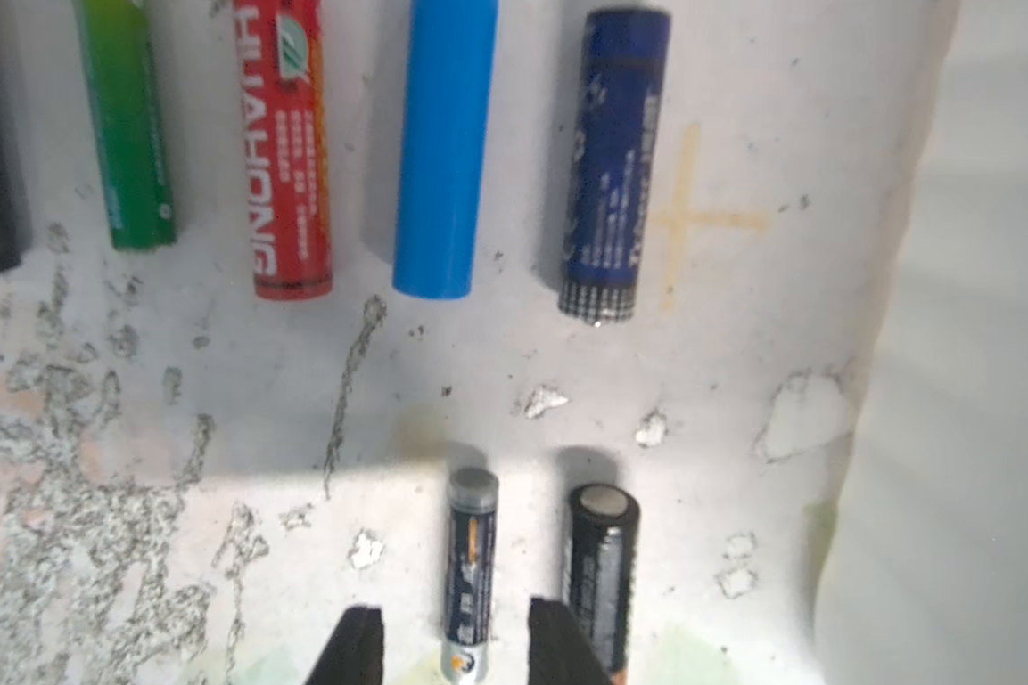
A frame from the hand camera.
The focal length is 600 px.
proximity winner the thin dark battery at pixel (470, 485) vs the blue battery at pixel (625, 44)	blue battery
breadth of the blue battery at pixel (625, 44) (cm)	1.2
